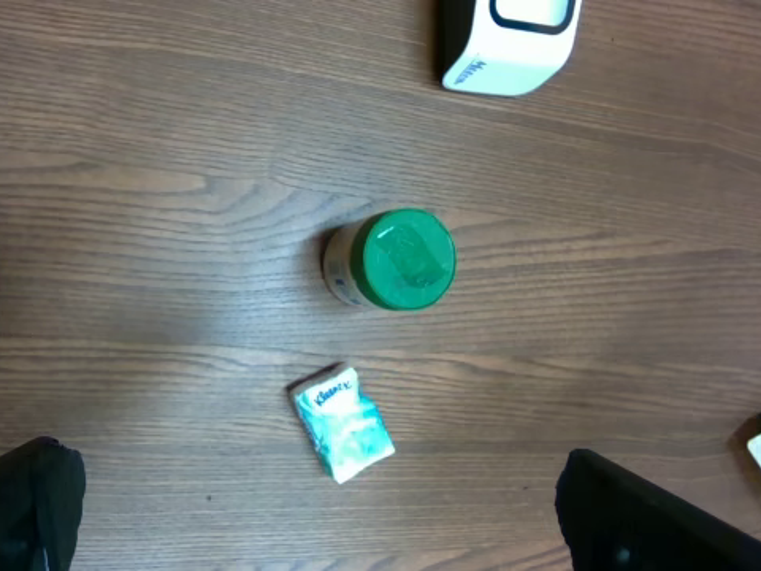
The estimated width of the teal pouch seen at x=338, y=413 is 5.2cm.
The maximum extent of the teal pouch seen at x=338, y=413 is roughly 7.5cm.
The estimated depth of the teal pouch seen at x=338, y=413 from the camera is 36.9cm.
